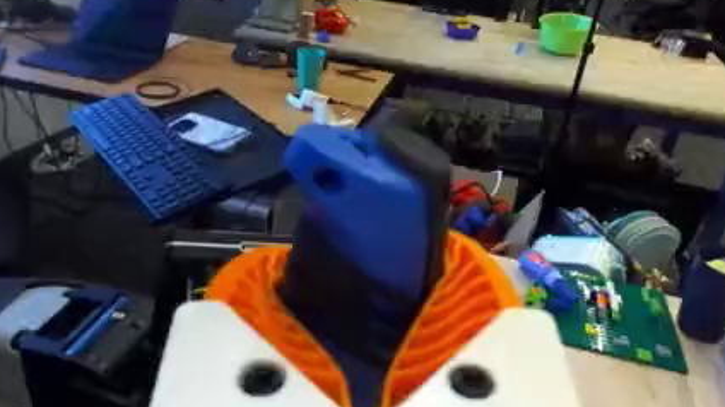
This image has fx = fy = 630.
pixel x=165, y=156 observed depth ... 104.0 centimetres
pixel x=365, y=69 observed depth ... 199.1 centimetres
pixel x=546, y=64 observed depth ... 235.0 centimetres
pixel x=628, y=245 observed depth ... 109.4 centimetres
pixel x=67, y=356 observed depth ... 34.7 centimetres
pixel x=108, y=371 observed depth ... 34.6 centimetres
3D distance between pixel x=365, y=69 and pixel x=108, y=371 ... 173.3 centimetres
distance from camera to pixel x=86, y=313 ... 38.1 centimetres
